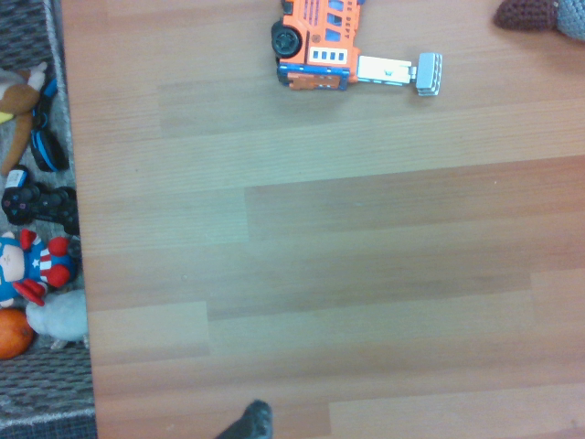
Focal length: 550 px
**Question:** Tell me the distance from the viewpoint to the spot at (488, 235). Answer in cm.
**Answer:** 41.9 centimetres

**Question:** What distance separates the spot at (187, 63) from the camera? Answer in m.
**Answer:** 0.435 metres

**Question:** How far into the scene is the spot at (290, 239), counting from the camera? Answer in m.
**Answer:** 0.426 metres

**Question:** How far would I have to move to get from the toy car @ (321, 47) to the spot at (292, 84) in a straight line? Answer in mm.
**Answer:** 36 millimetres

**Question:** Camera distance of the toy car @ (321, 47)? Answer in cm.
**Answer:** 39.7 centimetres

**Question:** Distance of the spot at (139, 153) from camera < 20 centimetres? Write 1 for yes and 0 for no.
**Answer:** 0

